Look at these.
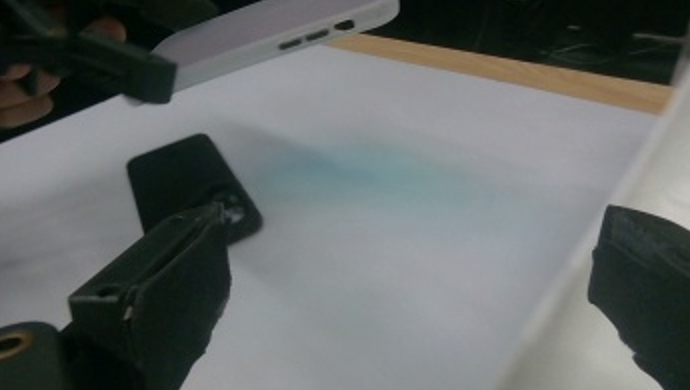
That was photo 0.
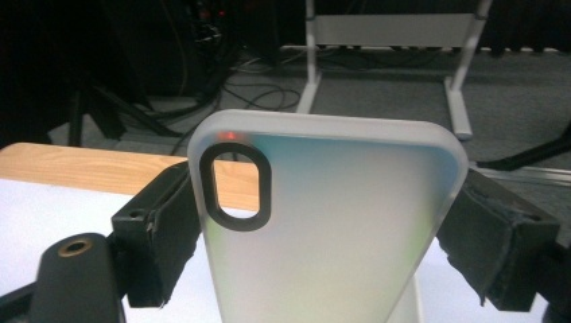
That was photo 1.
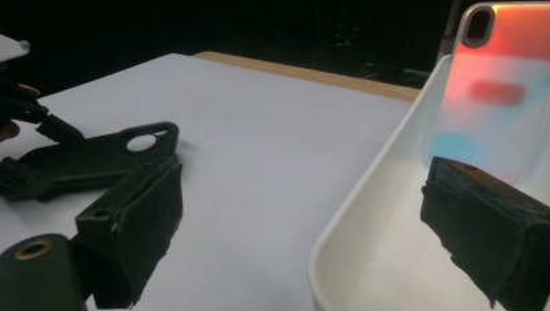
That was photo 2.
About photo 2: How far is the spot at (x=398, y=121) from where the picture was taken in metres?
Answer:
0.359
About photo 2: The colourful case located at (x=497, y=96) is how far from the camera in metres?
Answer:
0.252
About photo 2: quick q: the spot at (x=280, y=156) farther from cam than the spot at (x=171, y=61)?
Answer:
No.
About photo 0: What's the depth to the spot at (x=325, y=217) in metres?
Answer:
0.310
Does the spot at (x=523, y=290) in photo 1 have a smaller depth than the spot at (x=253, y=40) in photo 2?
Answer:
Yes.
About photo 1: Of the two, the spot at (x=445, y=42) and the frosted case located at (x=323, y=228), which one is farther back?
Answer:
spot at (x=445, y=42)
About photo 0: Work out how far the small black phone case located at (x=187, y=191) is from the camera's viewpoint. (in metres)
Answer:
0.345
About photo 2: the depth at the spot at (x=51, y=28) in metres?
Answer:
0.911
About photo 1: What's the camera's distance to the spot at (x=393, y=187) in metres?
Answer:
0.072
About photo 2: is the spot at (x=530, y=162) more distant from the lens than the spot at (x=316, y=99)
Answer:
No.
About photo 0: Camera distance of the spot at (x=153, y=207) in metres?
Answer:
0.337
